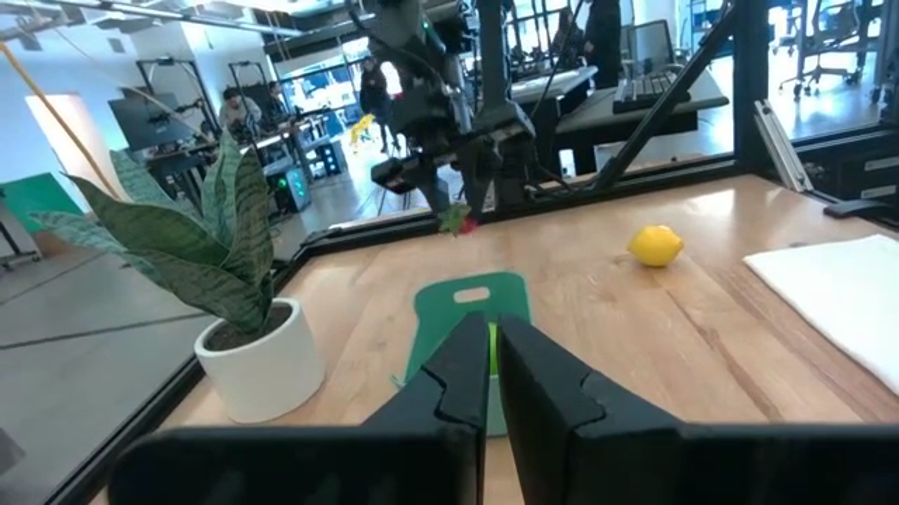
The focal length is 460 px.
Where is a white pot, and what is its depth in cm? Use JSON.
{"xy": [267, 373], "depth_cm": 37.3}
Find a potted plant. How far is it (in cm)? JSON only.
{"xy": [201, 251], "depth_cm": 33.6}
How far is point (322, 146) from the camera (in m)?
4.62
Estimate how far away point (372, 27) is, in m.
0.44
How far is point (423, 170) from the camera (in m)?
0.48
